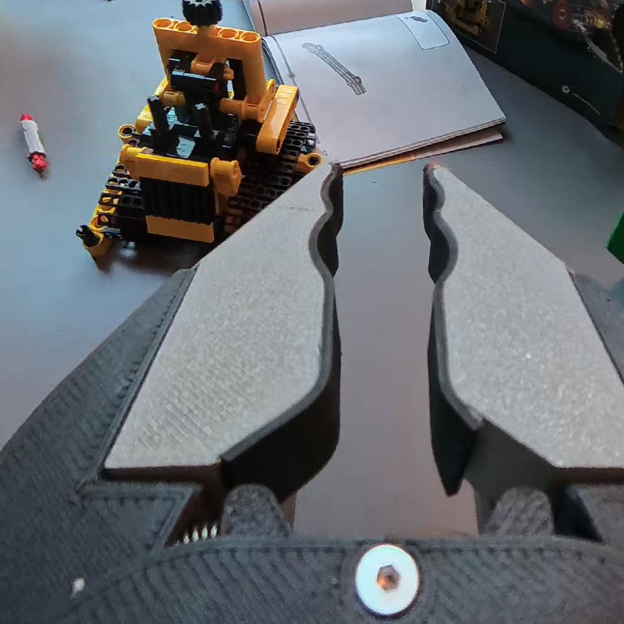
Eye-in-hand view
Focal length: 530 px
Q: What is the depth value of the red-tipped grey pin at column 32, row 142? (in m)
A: Maybe 0.245m.
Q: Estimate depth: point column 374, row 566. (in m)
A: Somewhere near 0.056m.
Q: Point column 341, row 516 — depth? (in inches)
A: It's 6.7in away.
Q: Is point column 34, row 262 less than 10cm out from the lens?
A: No.
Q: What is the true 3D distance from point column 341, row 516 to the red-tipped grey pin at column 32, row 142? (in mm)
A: About 205mm, straight-line.
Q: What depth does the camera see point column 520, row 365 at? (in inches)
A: Estimated at 3.0in.
